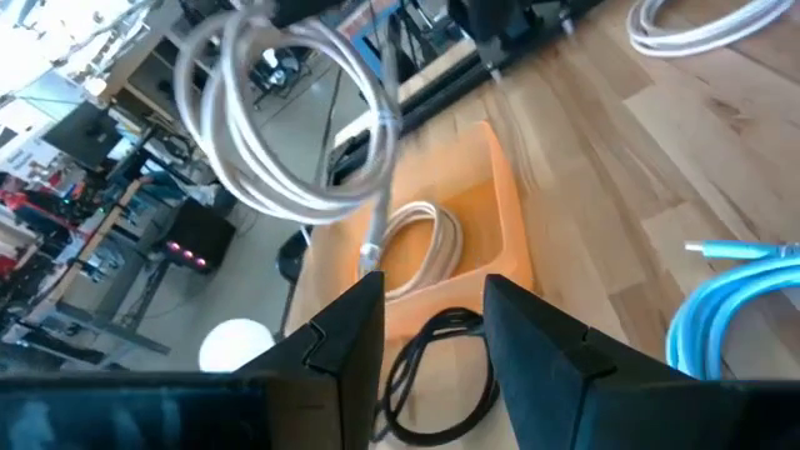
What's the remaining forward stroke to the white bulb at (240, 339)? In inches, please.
Looks like 7.3 inches.
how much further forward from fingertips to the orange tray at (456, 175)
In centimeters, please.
37.3 centimeters or so.
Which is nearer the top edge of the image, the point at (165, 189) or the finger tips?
The point at (165, 189) is closer to the top edge than the finger tips.
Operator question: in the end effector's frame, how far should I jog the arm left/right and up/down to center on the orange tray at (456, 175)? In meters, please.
Shift 0.052 meters to the right and 0.049 meters down.
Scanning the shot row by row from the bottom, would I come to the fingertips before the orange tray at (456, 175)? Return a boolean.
True.
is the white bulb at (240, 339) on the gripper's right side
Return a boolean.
False
